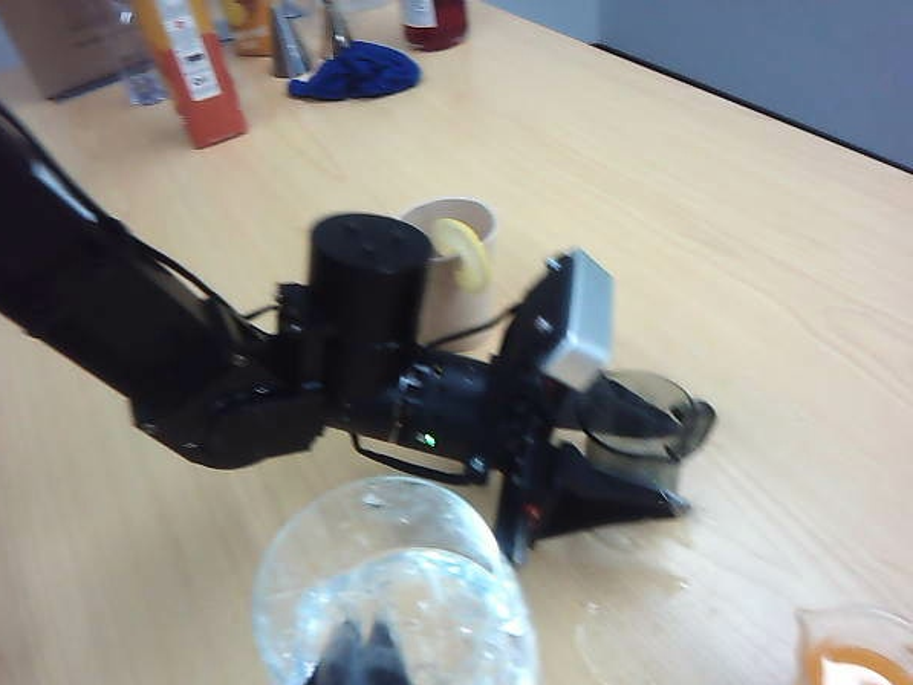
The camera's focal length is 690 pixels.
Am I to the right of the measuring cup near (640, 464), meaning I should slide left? No
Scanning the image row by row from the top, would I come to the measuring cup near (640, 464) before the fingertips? Yes
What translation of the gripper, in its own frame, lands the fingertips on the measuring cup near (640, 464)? Right 0.110 metres, then down 0.146 metres, then forward 0.216 metres
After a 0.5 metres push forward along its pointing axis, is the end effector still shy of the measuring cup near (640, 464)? No
